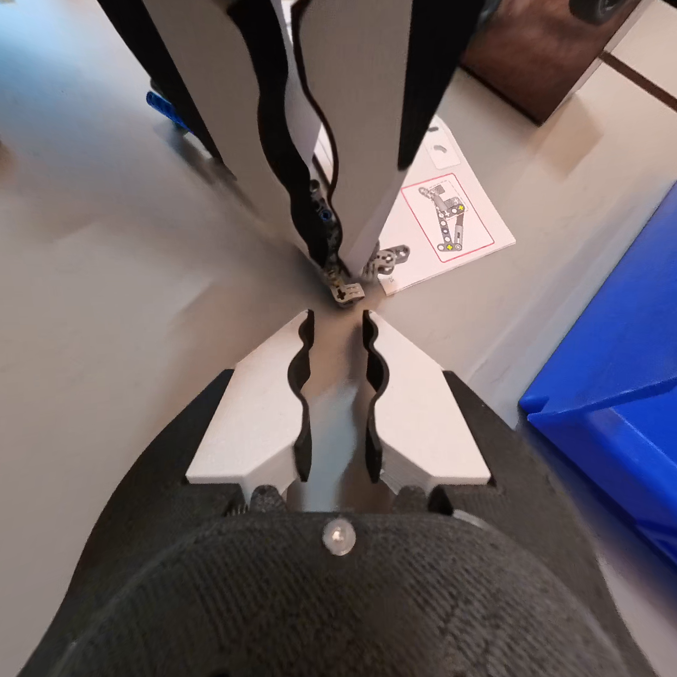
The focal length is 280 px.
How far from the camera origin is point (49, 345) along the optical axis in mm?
137

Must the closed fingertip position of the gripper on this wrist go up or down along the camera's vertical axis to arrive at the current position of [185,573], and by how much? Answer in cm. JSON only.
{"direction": "down", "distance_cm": 5.2}

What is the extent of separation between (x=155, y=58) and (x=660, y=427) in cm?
28.1

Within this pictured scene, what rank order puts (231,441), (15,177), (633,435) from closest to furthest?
(231,441)
(633,435)
(15,177)

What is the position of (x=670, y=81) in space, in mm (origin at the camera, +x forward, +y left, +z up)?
(278, -325, 251)

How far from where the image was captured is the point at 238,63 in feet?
0.235

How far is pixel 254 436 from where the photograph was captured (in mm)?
72

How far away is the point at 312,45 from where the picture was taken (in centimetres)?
6.4

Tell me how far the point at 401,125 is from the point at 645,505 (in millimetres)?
163

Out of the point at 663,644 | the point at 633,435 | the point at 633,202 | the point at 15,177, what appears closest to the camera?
the point at 633,435

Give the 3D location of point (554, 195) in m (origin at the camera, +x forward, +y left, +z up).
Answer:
(0.212, -0.161, 0.107)

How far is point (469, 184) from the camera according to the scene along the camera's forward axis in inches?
7.95

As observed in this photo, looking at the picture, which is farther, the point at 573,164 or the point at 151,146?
the point at 573,164

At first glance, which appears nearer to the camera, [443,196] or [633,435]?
[633,435]

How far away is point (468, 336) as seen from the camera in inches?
6.62

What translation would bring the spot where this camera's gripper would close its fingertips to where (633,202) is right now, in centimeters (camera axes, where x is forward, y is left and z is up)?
(6.8, -22.8, 9.1)

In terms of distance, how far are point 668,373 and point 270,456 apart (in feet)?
0.377

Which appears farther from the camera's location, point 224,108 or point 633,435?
point 633,435

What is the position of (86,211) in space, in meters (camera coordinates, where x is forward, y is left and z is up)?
(0.159, 0.141, 0.071)

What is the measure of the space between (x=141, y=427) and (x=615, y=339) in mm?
216

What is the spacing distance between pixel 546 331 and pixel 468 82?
0.220 m

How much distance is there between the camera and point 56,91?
18.0cm

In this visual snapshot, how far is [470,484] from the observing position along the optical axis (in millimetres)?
62

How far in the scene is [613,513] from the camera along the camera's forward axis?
0.147 meters

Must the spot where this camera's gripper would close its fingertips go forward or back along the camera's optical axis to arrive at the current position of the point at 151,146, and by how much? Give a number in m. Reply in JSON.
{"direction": "forward", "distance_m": 0.025}

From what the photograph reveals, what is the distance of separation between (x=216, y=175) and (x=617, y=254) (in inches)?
11.02

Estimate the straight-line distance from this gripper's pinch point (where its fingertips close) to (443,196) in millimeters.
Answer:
118
